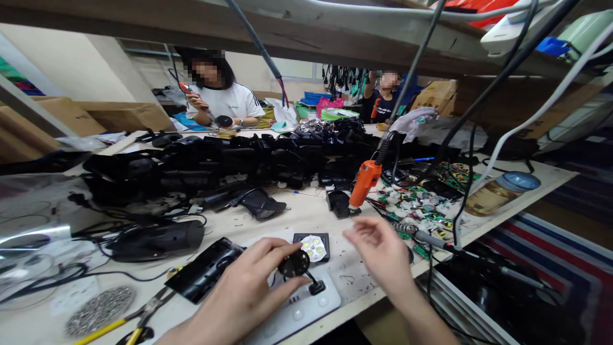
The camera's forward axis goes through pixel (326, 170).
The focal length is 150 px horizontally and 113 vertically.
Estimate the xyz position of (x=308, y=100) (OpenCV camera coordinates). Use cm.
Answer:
(-30.6, -161.7, 262.9)

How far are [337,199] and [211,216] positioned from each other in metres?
0.358

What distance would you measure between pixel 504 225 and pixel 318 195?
132.2cm

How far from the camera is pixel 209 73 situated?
3.019 ft

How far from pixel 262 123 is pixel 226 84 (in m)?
0.787

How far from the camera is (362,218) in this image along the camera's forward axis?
0.831ft

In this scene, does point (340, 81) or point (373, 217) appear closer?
point (373, 217)

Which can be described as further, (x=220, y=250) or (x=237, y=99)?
(x=237, y=99)

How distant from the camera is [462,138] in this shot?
85.1 cm

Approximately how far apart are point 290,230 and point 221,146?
21.65 inches

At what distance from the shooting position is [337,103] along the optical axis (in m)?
2.235

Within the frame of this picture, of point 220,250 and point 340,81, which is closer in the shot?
point 220,250

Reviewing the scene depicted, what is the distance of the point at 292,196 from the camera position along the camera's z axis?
1.656ft

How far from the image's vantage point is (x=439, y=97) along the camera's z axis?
123.5 cm

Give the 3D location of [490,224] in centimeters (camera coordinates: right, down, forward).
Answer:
(50.4, 21.7, 46.6)

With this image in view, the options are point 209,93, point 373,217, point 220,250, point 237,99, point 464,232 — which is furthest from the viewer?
point 237,99

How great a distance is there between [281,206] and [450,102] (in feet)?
5.190

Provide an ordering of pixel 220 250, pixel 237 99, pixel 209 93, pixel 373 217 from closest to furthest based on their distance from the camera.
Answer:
pixel 373 217
pixel 220 250
pixel 209 93
pixel 237 99

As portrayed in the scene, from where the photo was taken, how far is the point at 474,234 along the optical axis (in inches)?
16.61

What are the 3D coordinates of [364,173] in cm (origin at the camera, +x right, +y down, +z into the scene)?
(7.3, 0.7, 28.9)

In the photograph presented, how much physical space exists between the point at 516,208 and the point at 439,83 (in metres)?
1.312

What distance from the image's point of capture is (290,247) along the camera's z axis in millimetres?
215

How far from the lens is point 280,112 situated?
104.33 inches
